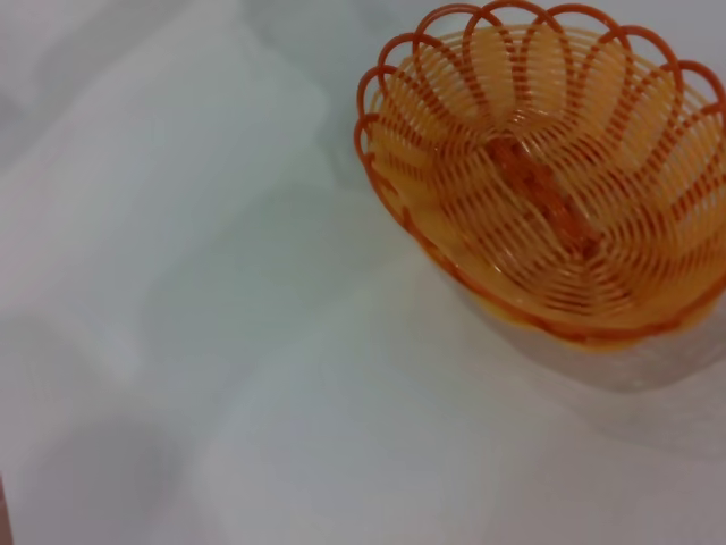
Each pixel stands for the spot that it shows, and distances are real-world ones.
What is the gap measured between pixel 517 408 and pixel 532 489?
1.28 inches

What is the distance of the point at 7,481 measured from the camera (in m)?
0.295

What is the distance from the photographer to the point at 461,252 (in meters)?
0.285

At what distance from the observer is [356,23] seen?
1.434 ft

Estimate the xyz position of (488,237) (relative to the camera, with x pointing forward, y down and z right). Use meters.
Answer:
(0.295, -0.016, 0.051)

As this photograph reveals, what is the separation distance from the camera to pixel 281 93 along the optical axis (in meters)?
0.411

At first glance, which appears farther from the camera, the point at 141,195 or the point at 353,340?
the point at 141,195

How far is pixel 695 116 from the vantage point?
27.8 cm

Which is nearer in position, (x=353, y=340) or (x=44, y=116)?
(x=353, y=340)

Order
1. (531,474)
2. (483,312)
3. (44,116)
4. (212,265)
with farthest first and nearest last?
(44,116), (212,265), (483,312), (531,474)

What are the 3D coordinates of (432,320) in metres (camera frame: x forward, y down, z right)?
(0.303, 0.020, 0.027)

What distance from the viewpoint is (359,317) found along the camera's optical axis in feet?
1.021

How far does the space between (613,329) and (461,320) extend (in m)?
0.082

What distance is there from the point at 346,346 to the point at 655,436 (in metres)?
0.128

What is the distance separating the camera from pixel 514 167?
0.310 metres

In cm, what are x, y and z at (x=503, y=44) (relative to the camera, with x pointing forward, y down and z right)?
(32.7, -10.8, 6.3)

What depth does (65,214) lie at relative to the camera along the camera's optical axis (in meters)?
0.385

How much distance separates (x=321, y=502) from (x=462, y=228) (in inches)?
5.02

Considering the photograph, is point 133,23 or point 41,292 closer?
point 41,292

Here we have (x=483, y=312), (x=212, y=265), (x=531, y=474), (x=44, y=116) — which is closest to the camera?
(x=531, y=474)

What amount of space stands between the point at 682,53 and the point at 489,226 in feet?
0.545

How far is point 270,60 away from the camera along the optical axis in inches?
17.00

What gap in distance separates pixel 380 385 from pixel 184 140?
20.3 centimetres
